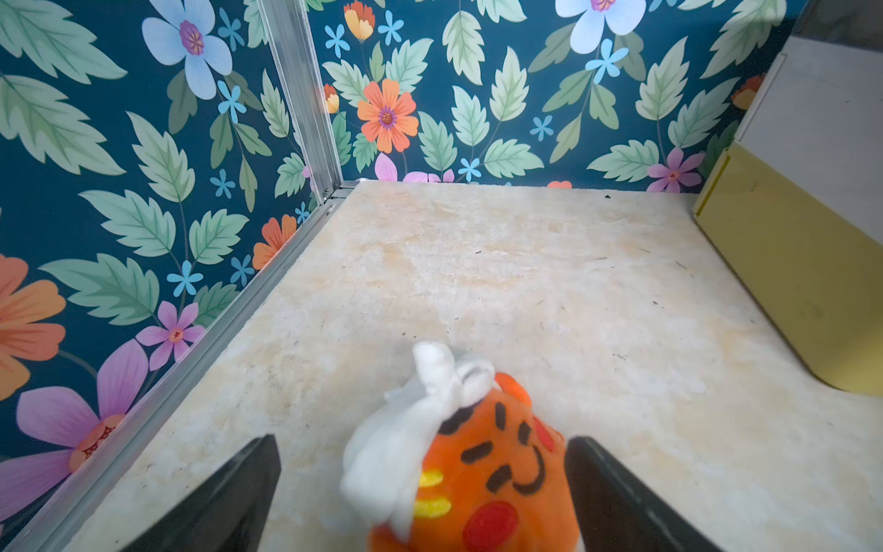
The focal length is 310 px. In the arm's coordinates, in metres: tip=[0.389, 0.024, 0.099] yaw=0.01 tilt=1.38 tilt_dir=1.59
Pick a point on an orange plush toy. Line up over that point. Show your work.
Orange plush toy: pixel (488, 468)
Where the gripper would land: (433, 495)
Gap right in the image ~ 0.021 m
Gap up in the image ~ 0.009 m
Image right, in the arm's axes = (cos(yaw), sin(yaw)) = (cos(0.01), sin(0.01)) = (1.000, 0.010)
Image up, in the arm's axes = (-sin(yaw), cos(yaw)) = (-0.010, 1.000)
Move = gap right * image right + gap up * image up = 0.021 * (1.000, 0.010) + 0.009 * (-0.010, 1.000) = (0.021, 0.009) m
Target = tip + move = (0.389, 0.024) + (0.021, 0.009) = (0.410, 0.033) m
Distance to move = sqrt(0.021**2 + 0.009**2) = 0.023 m
Lined up before the move (within 0.02 m)? 0.023 >= 0.02, so no
